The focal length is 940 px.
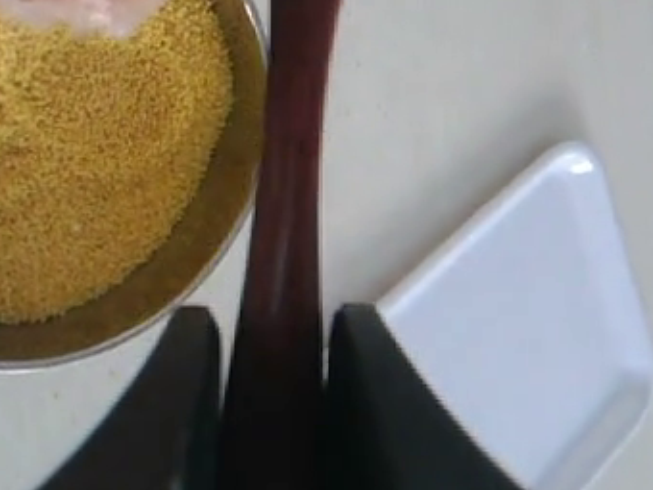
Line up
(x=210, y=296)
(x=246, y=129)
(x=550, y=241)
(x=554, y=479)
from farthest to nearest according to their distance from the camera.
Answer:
(x=554, y=479)
(x=550, y=241)
(x=210, y=296)
(x=246, y=129)

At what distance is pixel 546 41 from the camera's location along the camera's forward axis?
47.3cm

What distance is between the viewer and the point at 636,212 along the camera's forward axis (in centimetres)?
55.3

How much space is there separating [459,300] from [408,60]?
4.93 inches

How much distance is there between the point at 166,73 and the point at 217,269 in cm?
10.8

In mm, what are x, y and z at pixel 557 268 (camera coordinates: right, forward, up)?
(123, 517, -11)

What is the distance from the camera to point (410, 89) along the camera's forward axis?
42.2 centimetres

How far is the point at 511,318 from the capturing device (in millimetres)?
502

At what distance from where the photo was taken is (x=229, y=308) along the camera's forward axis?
386 mm

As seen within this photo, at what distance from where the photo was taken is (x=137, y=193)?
0.298m

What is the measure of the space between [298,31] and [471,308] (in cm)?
38.6

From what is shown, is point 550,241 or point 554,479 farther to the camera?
point 554,479

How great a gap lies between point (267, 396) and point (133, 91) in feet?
0.673

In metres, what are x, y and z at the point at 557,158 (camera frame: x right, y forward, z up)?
(0.117, 0.486, 0.044)

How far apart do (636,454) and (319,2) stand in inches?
21.95

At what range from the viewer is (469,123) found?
0.451 m

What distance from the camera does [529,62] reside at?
46.9 cm

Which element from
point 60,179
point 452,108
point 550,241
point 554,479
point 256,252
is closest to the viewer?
point 256,252

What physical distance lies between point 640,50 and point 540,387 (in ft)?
0.627

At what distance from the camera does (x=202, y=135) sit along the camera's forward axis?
1.000 feet

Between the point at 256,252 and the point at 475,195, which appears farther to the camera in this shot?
the point at 475,195

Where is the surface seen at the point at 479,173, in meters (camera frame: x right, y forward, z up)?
(0.074, 0.464, 0.035)
